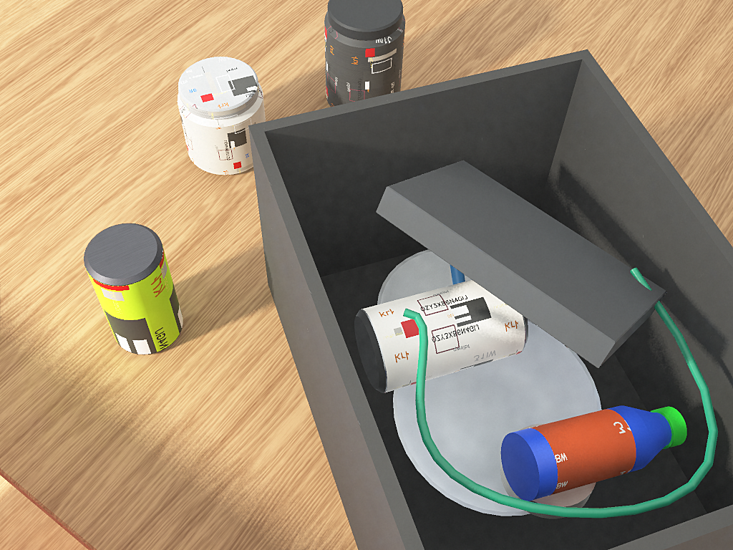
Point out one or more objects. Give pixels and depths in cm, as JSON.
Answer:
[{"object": "jar", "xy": [220, 113], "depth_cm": 86.4}]

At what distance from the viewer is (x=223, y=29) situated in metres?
1.08

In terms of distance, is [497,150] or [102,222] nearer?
[497,150]

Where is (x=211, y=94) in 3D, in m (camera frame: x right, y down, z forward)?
(-0.157, -0.182, 0.872)

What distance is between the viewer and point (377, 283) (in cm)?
85.9

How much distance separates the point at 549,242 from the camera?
668mm

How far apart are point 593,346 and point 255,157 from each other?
0.30 meters

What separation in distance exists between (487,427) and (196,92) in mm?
444

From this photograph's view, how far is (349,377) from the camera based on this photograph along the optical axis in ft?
1.81

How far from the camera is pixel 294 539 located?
0.71 m

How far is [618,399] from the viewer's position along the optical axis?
2.592ft

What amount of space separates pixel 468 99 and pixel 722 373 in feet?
0.98

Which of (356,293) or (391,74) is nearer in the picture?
(356,293)

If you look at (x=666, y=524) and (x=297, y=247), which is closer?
(x=297, y=247)

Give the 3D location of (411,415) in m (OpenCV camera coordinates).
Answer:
(0.037, 0.114, 0.696)

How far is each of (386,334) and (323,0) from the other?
0.64 m

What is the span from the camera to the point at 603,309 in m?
0.61

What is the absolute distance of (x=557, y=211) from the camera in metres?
0.85
